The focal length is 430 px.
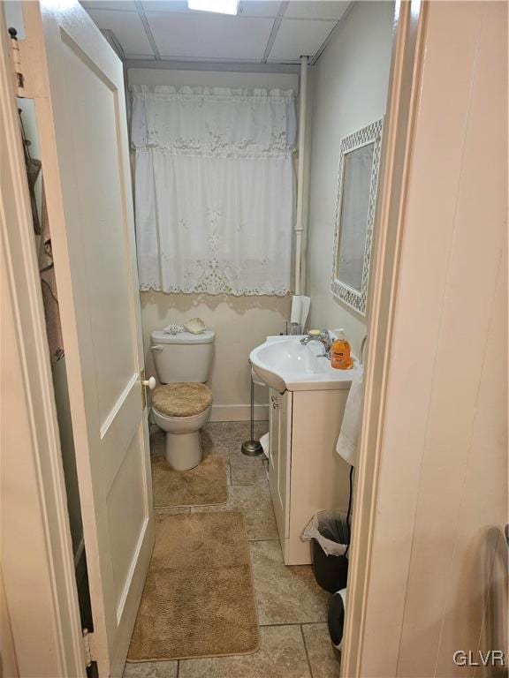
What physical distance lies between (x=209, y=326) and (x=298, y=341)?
38.0 inches

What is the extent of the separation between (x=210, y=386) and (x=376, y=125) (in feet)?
6.92

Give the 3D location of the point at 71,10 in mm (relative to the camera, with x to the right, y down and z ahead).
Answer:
(-438, -786, 1024)

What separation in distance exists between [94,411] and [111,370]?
0.21 metres

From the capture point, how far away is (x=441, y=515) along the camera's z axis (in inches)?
41.1

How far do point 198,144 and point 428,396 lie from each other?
2334 millimetres

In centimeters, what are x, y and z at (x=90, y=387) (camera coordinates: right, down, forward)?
(-43, 13, 114)

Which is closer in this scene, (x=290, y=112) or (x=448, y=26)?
(x=448, y=26)

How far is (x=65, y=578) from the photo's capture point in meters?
1.10

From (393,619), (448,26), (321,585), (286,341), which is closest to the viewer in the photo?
(448,26)

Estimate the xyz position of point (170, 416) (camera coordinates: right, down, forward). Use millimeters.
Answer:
(-481, 441, 2445)

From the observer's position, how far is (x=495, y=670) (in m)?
1.13

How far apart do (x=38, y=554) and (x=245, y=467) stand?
181cm

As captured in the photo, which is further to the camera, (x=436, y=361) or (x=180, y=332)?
(x=180, y=332)

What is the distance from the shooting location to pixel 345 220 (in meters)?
2.09

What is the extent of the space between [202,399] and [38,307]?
171cm

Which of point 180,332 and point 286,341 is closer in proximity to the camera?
point 286,341

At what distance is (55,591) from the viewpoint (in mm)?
1056

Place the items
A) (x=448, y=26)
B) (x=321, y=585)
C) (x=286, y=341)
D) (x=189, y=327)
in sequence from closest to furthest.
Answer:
(x=448, y=26)
(x=321, y=585)
(x=286, y=341)
(x=189, y=327)

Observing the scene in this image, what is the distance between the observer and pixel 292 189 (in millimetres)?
2828

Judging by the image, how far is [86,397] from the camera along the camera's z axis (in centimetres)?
109

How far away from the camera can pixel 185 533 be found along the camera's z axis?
215cm

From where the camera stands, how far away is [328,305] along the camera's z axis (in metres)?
2.42
